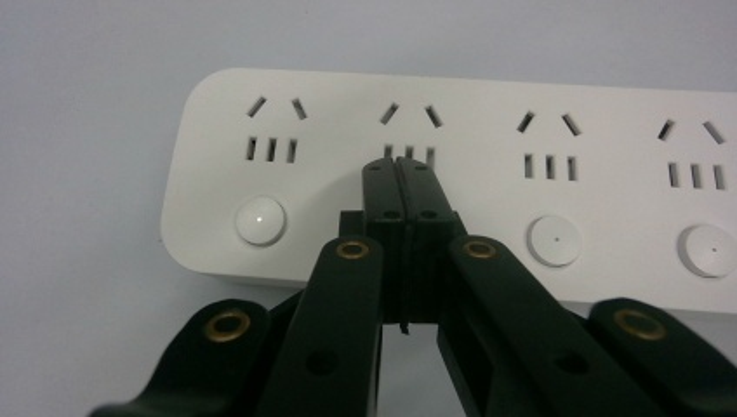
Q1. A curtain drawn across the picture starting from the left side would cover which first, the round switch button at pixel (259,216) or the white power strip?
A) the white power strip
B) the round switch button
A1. B

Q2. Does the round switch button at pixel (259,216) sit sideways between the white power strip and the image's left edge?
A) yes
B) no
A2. A

